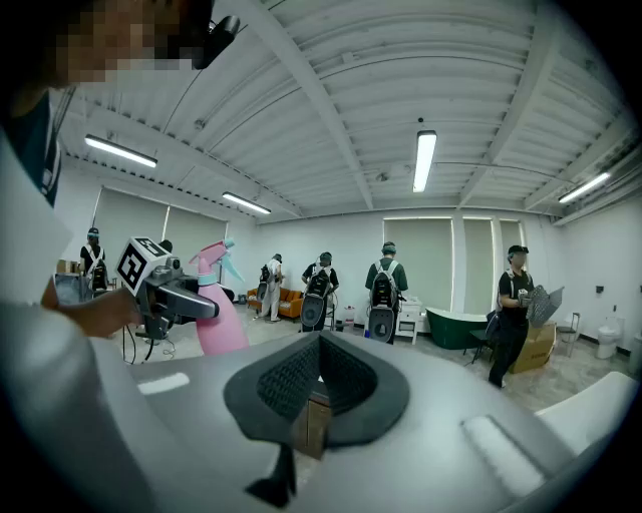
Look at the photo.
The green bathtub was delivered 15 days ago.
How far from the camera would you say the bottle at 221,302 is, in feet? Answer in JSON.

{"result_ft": 0.7}

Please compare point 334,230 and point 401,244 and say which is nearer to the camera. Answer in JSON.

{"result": "point 401,244"}

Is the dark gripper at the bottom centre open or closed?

At least partly open.

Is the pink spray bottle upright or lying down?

The pink spray bottle is upright.

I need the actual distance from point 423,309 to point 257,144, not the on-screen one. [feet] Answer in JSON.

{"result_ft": 13.3}

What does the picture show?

A fisheye view of a bright white room where several people in caps stand, some wearing backpack-like gear, with a pink spray bottle by a gripper in the foreground.

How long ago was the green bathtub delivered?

15 days ago

